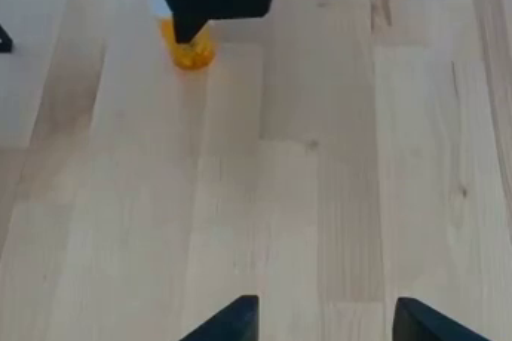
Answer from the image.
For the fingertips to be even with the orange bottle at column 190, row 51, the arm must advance 324 millimeters.
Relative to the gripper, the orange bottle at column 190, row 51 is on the left.
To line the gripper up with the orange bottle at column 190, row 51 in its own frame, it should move 89 millimeters left and 65 millimeters up.
